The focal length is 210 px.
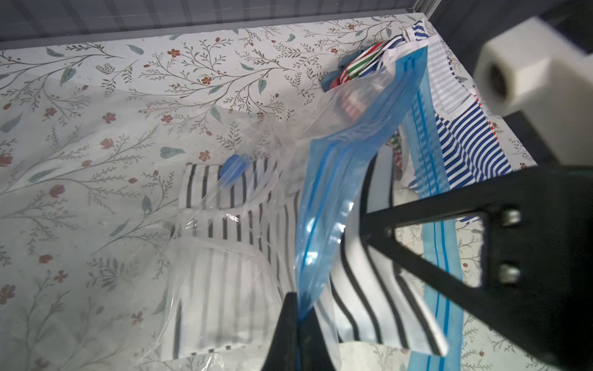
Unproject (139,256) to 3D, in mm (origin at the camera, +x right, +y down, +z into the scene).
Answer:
(-184, 79, 244)

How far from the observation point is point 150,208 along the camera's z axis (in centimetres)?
26.4

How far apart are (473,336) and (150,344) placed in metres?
0.398

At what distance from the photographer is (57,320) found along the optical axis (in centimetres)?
21.2

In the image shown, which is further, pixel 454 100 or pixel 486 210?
pixel 454 100

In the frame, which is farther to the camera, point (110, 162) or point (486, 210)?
point (110, 162)

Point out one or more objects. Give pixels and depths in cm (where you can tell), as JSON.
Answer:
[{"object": "vacuum bag", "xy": [340, 167]}, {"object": "round blue valve cap", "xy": [234, 167], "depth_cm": 29.8}]

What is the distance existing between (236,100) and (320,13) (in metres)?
0.319

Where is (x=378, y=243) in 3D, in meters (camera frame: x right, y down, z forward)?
(0.044, 0.030, 0.112)

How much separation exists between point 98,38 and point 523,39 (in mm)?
533

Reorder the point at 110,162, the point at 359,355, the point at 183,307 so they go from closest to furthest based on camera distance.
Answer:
the point at 183,307 → the point at 359,355 → the point at 110,162

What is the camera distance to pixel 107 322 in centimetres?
21.8

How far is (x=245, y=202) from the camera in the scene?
277 mm

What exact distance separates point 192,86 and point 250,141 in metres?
0.131

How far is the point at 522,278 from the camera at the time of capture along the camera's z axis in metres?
0.074

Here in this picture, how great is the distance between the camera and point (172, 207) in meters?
0.268

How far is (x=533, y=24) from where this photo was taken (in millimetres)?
91

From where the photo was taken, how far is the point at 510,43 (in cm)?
9.4
